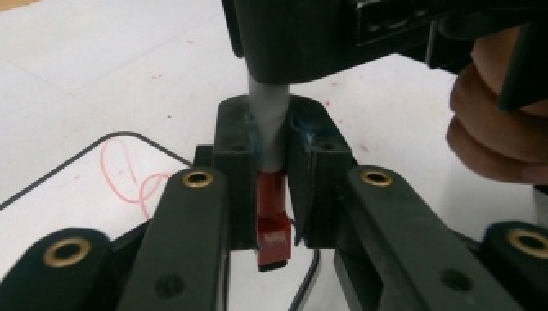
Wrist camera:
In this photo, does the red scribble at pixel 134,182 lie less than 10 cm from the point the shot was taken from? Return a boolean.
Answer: false
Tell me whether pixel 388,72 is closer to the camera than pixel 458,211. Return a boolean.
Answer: false
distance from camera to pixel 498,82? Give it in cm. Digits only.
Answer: 11.8
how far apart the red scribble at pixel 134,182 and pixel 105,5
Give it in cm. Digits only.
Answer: 26.8
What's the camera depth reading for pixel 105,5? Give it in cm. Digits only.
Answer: 37.6
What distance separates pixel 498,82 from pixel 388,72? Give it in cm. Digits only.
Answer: 27.8
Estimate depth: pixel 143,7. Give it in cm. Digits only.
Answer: 39.1
